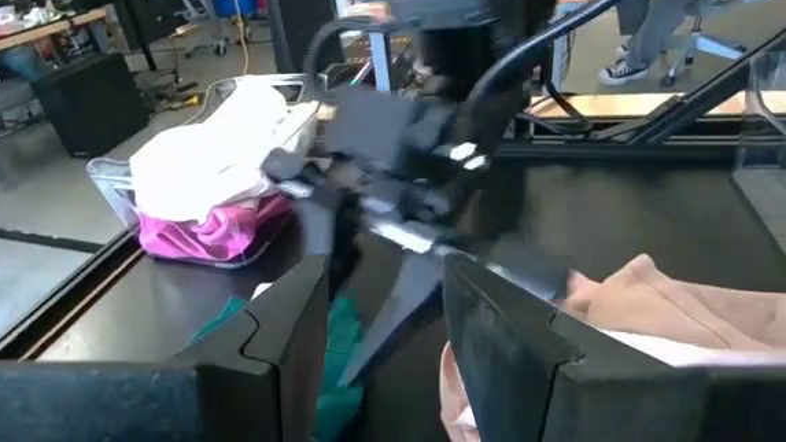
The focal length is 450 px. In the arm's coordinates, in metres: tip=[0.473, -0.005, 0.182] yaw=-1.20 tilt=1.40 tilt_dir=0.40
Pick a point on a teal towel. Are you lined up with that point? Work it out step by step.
Teal towel: pixel (339, 400)
Going straight down, the gripper lands: below the image
Offset right in the image ≈ -0.045 m
Offset up in the image ≈ 0.088 m
Image right, in the arm's axes = (cos(yaw), sin(yaw)) = (cos(-1.20), sin(-1.20)) = (0.362, -0.932)
Image up, in the arm's axes = (-sin(yaw), cos(yaw)) = (0.932, 0.362)
Move = offset right × image right + offset up × image up = -0.045 × (0.362, -0.932) + 0.088 × (0.932, 0.362) = (0.066, 0.074) m
New position = tip + move = (0.473, -0.005) + (0.066, 0.074) = (0.539, 0.069) m
Distance to move = √(0.066² + 0.074²) = 0.099 m
Lined up (within 0.02 m)? 0.099 ≥ 0.02, so no
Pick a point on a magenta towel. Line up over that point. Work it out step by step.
Magenta towel: pixel (217, 240)
Going straight down, the gripper lands: below the image
Offset right in the image ≈ -0.164 m
Offset up in the image ≈ 0.260 m
Image right, in the arm's axes = (cos(yaw), sin(yaw)) = (cos(-1.20), sin(-1.20)) = (0.362, -0.932)
Image up, in the arm's axes = (-sin(yaw), cos(yaw)) = (0.932, 0.362)
Move = offset right × image right + offset up × image up = -0.164 × (0.362, -0.932) + 0.260 × (0.932, 0.362) = (0.183, 0.247) m
New position = tip + move = (0.473, -0.005) + (0.183, 0.247) = (0.656, 0.242) m
Distance to move = √(0.183² + 0.247²) = 0.307 m
Lined up before the move (within 0.02 m)? 0.307 ≥ 0.02, so no
